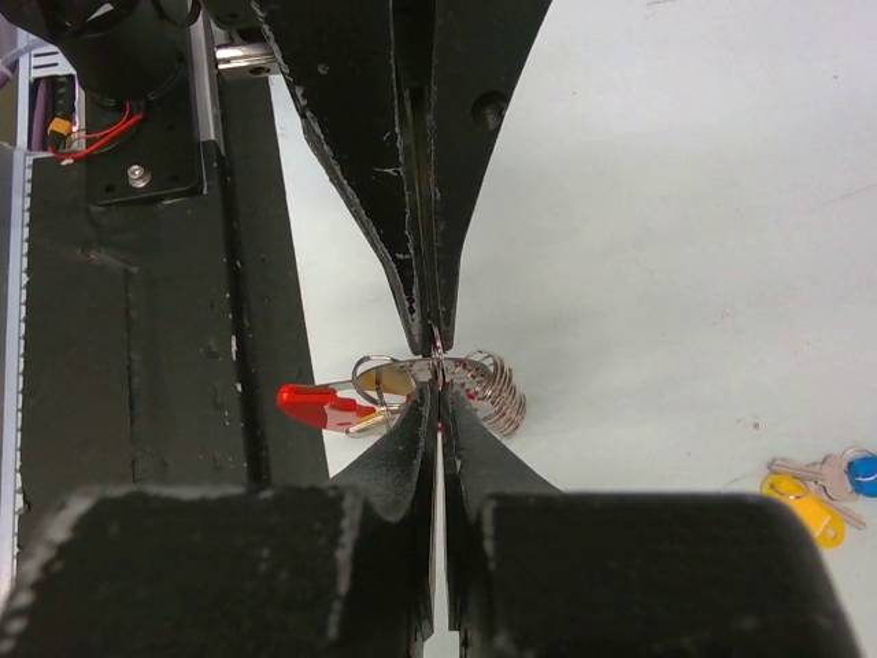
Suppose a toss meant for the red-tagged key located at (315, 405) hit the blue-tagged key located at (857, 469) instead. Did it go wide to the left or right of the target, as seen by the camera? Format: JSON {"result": "right"}
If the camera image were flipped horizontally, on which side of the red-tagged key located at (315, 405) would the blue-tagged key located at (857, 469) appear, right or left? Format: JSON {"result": "left"}
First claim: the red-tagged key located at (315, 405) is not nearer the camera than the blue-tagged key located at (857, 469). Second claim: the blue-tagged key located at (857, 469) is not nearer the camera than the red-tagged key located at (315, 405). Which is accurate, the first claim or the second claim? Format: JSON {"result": "the second claim"}
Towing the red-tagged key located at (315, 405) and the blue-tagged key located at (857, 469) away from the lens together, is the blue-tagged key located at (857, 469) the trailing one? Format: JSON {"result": "no"}
